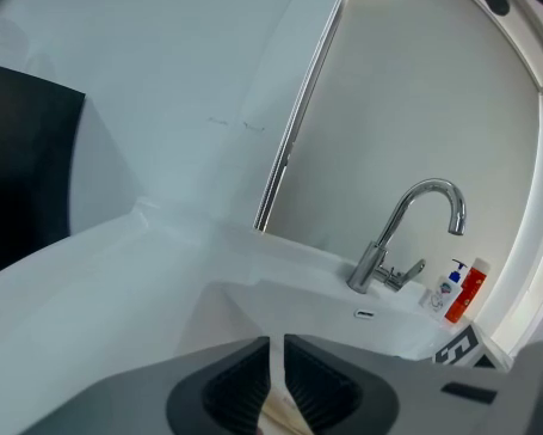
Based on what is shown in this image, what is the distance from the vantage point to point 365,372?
5.0 cm

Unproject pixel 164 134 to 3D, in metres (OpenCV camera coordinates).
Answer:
(-0.218, -0.176, 0.334)

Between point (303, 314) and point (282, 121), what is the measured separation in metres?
0.362

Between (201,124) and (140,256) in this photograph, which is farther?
(201,124)

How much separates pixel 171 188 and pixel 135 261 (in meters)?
0.183

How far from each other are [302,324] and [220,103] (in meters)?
0.444

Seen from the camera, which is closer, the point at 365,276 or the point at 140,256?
the point at 140,256

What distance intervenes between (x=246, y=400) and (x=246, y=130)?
381 millimetres

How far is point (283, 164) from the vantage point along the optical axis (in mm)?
505

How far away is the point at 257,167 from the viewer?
13.86 inches

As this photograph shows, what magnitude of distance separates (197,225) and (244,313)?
19.4cm

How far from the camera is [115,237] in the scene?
236mm

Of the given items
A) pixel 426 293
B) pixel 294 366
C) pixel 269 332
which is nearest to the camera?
pixel 294 366

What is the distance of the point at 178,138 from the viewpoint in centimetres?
33.7

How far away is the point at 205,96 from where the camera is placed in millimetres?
326

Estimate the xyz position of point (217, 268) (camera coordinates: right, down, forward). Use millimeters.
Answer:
(-90, 83, 284)

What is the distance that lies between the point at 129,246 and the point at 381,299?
0.497m

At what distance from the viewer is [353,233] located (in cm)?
53.9

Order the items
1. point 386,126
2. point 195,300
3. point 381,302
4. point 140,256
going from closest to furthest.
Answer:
point 195,300
point 140,256
point 381,302
point 386,126

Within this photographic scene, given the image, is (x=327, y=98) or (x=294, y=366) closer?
(x=294, y=366)

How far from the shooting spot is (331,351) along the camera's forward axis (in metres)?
0.071

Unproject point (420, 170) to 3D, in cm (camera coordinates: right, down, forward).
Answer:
(50.3, -17.9, 51.1)

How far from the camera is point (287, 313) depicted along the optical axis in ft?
0.895
